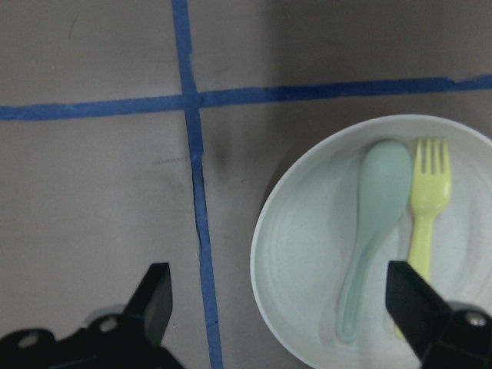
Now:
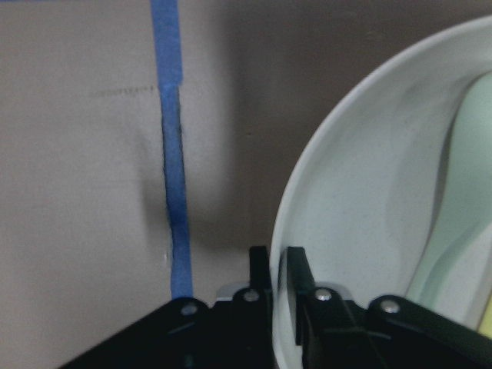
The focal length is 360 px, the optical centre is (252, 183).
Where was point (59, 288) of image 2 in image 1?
[133, 274]
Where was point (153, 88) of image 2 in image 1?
[187, 157]
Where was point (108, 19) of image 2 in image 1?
[161, 122]
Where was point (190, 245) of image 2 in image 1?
[210, 247]
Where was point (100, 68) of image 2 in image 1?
[157, 149]
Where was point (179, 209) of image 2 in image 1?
[203, 226]
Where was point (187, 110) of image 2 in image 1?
[206, 169]
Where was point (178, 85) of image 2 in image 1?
[201, 155]
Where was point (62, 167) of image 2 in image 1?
[136, 203]
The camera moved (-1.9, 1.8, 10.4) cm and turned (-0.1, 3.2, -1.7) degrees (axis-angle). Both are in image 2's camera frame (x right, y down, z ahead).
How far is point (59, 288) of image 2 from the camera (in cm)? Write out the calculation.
In image 1: (133, 274)
Lens distortion: small
Corrected for the turn = (133, 274) rotated by (0.1, -3.2, 1.7) degrees = (108, 271)
Shift in x = 108 - 59 = 49 px
Pixels from centre = 108 - 252 = -144 px
Depth = (focal length * move right - pixels from centre * move ahead) / shift = (360 * (-1.9) - (-144) * 10.4) / 49 = (-684 - (-1497.6)) / 49 = 813.6 / 49 = 16.6 cm
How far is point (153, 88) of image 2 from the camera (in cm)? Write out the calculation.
In image 1: (187, 157)
Lens distortion: small
Corrected for the turn = (187, 157) rotated by (0.1, -3.2, 1.7) degrees = (167, 154)
Shift in y = 154 - 88 = 66 px
Pixels from centre = 154 - 183 = -29 px
Depth = (focal length * move down - pixels from centre * move ahead) / shift = (360 * 1.8 - (-29) * 10.4) / 66 = (648 - (-301.6)) / 66 = 949.6 / 66 = 14.4 cm
